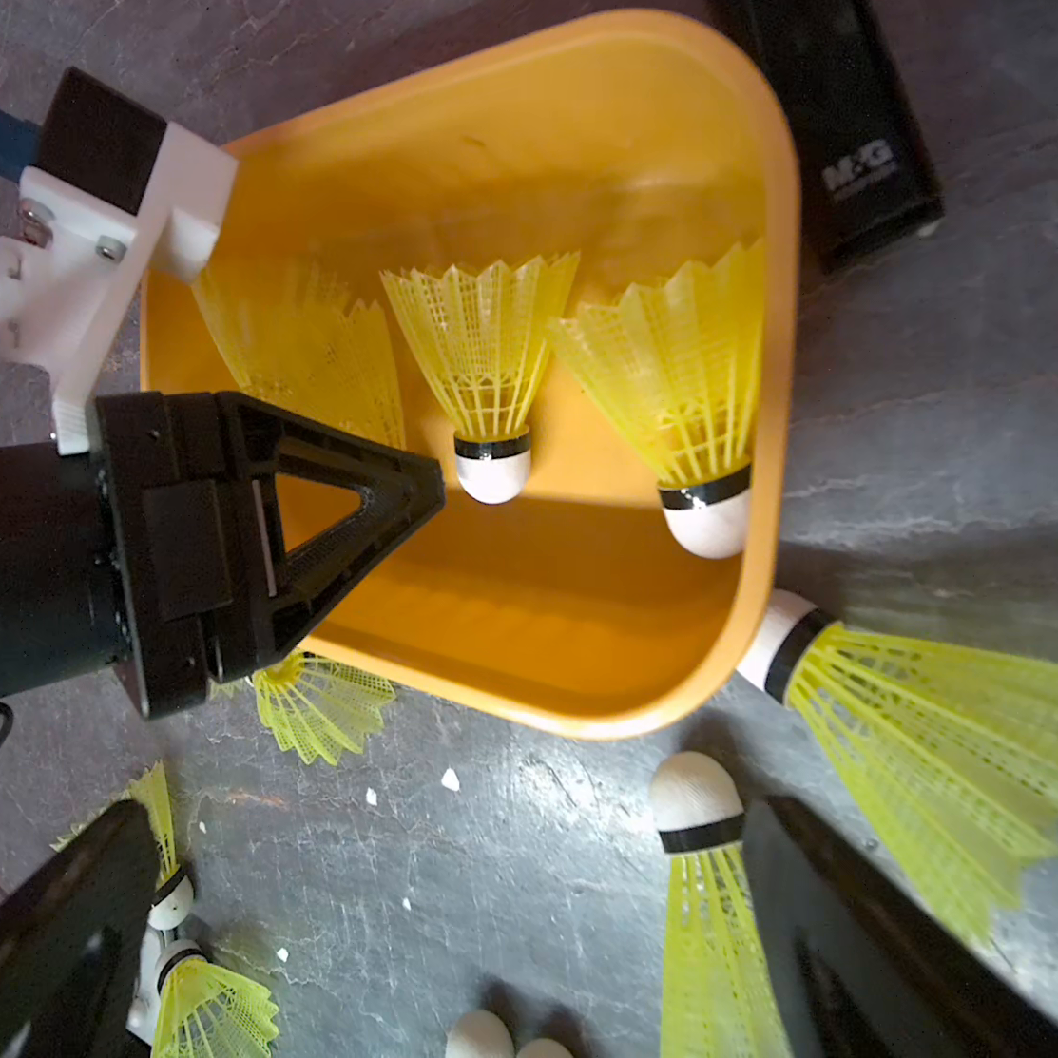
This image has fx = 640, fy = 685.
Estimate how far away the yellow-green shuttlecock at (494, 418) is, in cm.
20.2
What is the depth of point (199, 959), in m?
0.36
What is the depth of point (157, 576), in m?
0.13
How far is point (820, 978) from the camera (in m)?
0.08
